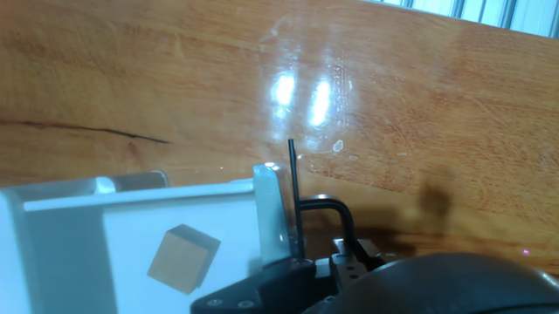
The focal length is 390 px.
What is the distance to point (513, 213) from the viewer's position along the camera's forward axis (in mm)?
360

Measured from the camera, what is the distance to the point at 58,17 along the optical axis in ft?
1.255

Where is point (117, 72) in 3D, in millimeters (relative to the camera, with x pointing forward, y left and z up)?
(380, 160, 82)

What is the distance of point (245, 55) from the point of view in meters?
0.372

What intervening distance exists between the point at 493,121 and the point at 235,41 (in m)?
0.248

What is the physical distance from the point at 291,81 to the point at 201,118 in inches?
3.63

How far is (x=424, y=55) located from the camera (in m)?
0.362

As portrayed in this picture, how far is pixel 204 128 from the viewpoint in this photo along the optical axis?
1.233 ft

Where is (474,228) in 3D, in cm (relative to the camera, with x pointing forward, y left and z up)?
(36.2, -17.3, -6.4)

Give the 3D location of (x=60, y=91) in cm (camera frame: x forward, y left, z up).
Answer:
(38.4, 21.7, 6.5)

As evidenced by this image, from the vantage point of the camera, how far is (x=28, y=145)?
1.270ft

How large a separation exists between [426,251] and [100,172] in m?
0.317

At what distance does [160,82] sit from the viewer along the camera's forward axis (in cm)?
37.8

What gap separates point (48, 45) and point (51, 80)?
0.034 metres

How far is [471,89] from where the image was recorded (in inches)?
14.16

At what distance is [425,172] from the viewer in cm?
36.4

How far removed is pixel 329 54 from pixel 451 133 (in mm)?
133

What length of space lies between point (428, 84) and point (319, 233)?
170mm
